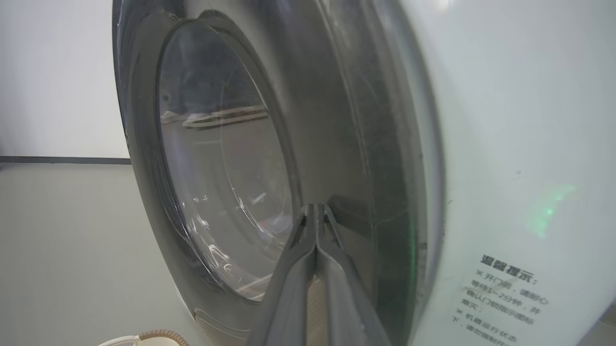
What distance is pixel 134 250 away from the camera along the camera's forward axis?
0.78m

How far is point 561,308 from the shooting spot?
0.08 m

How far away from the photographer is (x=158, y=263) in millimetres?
731

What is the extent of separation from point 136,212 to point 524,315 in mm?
1224

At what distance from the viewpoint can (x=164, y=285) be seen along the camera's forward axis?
25.80 inches

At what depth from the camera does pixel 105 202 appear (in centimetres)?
104.9

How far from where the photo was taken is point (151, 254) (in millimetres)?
764

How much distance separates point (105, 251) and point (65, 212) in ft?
1.34

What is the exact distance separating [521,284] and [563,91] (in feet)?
0.23

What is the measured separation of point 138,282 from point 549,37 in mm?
889

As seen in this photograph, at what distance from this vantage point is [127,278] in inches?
26.05

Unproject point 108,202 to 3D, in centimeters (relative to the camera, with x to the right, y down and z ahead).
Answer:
(-92.5, 13.8, 105.2)

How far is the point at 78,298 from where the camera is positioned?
0.58 meters

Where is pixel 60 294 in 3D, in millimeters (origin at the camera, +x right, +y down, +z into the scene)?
(-661, 328, 583)

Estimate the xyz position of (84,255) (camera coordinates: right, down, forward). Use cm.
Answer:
(-72.6, 27.2, 72.6)

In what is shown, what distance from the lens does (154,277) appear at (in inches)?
26.59
